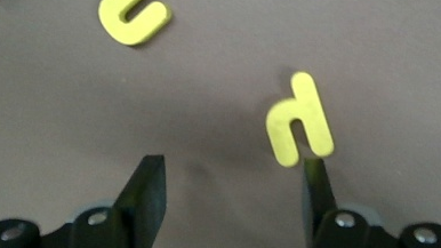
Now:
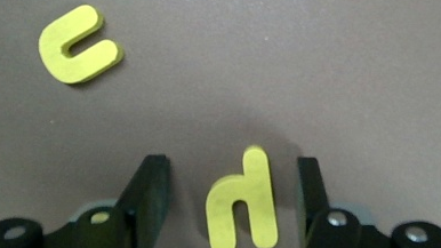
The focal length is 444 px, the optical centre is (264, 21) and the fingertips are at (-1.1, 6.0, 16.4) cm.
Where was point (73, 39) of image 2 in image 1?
[127, 6]
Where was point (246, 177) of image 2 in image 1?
[298, 99]
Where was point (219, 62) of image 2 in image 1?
[256, 4]
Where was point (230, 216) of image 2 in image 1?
[289, 133]
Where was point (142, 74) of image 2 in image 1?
[191, 27]
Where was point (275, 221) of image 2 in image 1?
[329, 132]
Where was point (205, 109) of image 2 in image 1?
[251, 47]
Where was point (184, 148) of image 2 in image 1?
[239, 84]
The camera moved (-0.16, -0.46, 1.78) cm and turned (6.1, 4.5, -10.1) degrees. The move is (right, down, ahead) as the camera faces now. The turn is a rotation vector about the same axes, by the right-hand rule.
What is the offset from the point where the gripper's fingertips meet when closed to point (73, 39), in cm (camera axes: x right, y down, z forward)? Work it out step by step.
In image 1: (127, 6)
Lens distortion: small
Corrected for the turn = (127, 6) rotated by (-6.1, -4.5, 10.1) degrees = (89, 26)
Parallax in x = 89 − 73 = 16 px
Pixels from centre = 89 − 264 = -175 px
Depth = (focal length × move right − pixels from centre × move ahead) ÷ parallax = (444 × (-0.16) − (-175) × 1.78) ÷ 16 = (-71.04 − (-311.5)) ÷ 16 = 240.46 ÷ 16 = 15.0 cm
Right of the camera = (x − centre x) × depth ÷ focal length = (73 − 264) × 15.0 ÷ 444 = -6.5 cm
Down from the camera = (y − centre y) × depth ÷ focal length = (39 − 21) × 15.0 ÷ 444 = 0.6 cm
From the fingertips = (right, down, depth) − fingertips = (-6.5, 0.6, 15.0) − (-1.1, 6.0, 16.4) = (-5.4, -5.4, -1.4) cm
Is that point where the fingertips would close? no
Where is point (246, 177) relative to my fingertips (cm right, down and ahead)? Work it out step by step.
In image 1: (298, 99)
Lens distortion: small
Corrected for the turn = (298, 99) rotated by (-6.1, -4.5, 10.1) degrees = (245, 150)
Parallax in y = 150 − 177 = -27 px
Pixels from centre = 150 − 21 = 129 px
Depth = (focal length × move down − pixels from centre × move ahead) ÷ parallax = (444 × (-0.46) − 129 × 1.78) ÷ (-27) = (-204.24 − 229.62) ÷ (-27) = -433.86 ÷ (-27) = 16.1 cm
Right of the camera = (x − centre x) × depth ÷ focal length = (246 − 264) × 16.1 ÷ 444 = -0.7 cm
Down from the camera = (y − centre y) × depth ÷ focal length = (177 − 21) × 16.1 ÷ 444 = 5.7 cm
From the fingertips = (right, down, depth) − fingertips = (-0.7, 5.7, 16.1) − (-1.1, 6.0, 16.4) = (0.4, -0.3, -0.3) cm
Is that point where the fingertips would close? yes
